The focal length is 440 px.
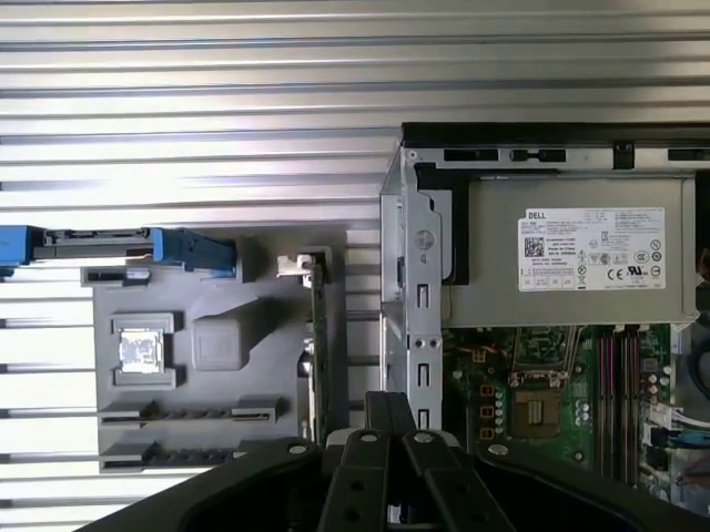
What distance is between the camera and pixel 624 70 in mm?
375

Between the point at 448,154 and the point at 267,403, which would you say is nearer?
the point at 448,154

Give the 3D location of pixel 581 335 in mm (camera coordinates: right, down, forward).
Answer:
(191, 55, 368)

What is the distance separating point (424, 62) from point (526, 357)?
26.7cm

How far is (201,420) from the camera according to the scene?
36.9 centimetres

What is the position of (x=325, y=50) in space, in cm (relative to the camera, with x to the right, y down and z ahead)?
(-2.6, -19.0, 37.7)

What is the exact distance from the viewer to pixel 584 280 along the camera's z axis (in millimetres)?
226

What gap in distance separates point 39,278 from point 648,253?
45.6 centimetres

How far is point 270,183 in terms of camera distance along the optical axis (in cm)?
37.9

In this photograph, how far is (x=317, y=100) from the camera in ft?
1.239

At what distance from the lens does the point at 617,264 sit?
0.741ft

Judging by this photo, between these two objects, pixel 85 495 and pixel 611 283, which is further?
pixel 85 495

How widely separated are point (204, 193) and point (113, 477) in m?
0.262

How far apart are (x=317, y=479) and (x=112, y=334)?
323 millimetres

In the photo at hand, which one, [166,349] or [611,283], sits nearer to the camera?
[611,283]

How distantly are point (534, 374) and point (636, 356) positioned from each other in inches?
3.48

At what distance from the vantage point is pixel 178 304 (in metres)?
0.372

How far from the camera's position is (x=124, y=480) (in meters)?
0.382

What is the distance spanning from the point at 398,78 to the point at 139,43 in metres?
0.227

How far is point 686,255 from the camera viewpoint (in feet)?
0.742

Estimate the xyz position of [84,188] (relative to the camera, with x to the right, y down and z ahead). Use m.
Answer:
(-0.236, -0.071, 0.379)
